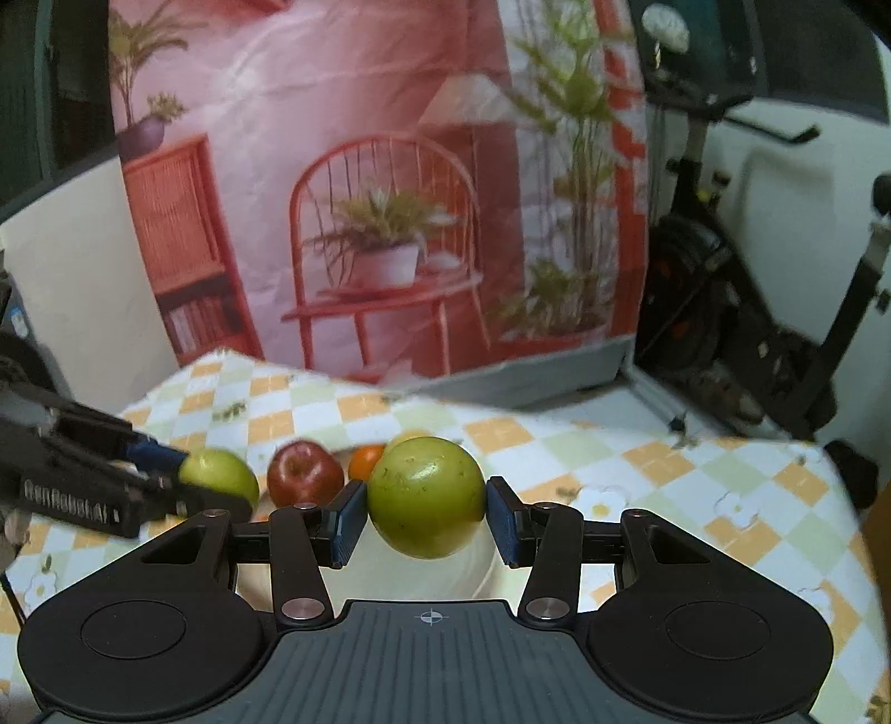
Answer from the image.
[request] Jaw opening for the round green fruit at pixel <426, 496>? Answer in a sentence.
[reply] It measures about 3.8 centimetres.
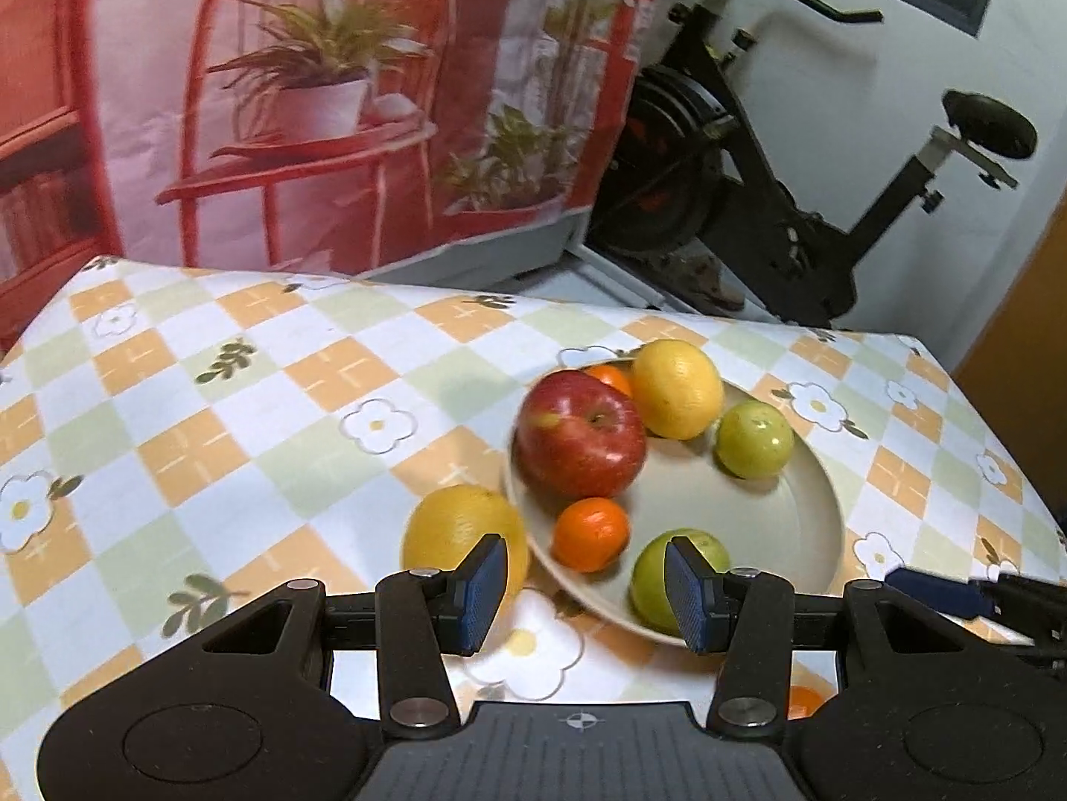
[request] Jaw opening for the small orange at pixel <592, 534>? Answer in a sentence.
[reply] It measures about 3.6 centimetres.
